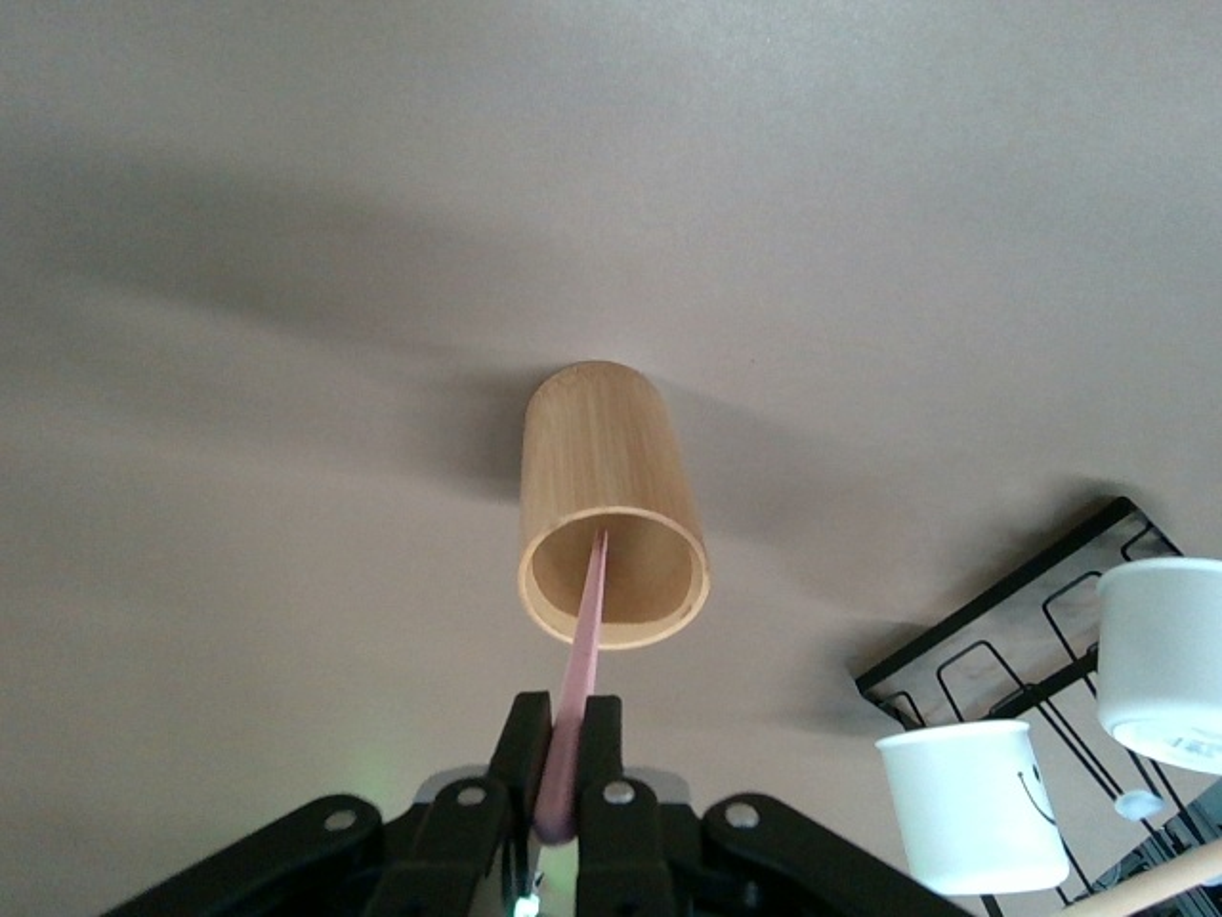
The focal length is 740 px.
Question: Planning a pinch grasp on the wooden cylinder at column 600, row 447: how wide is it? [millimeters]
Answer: 73 millimeters

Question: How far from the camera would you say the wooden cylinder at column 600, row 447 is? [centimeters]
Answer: 31.8 centimeters

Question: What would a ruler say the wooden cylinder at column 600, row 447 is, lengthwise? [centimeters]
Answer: 14.1 centimeters

